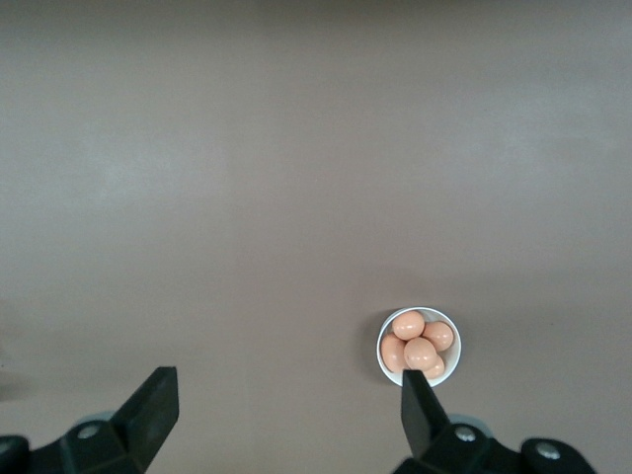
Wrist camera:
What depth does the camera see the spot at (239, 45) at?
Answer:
532mm
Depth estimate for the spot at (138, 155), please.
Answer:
544mm
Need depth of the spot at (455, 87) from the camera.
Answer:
539mm
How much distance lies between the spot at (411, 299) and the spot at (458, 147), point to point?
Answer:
230mm
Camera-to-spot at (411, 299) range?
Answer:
563mm
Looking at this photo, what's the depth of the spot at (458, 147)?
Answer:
546mm
